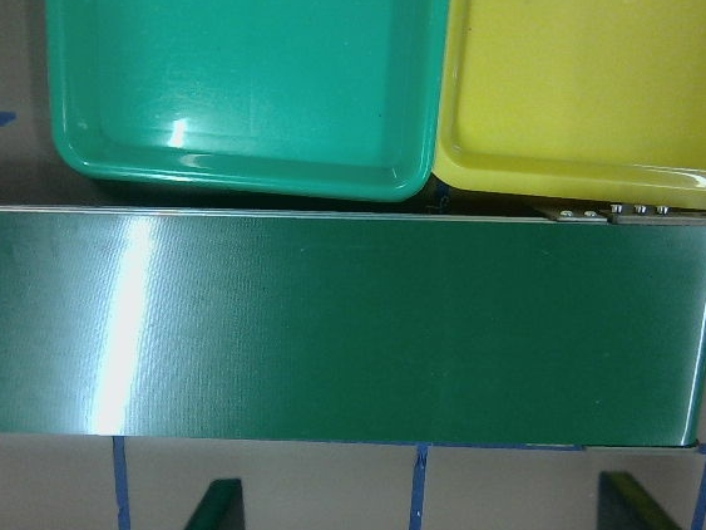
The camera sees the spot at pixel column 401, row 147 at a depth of 15.8 inches.
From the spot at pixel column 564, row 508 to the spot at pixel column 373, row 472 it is 6.5 inches.
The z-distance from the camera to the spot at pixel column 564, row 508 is 18.8 inches.
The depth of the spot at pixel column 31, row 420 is 15.5 inches.
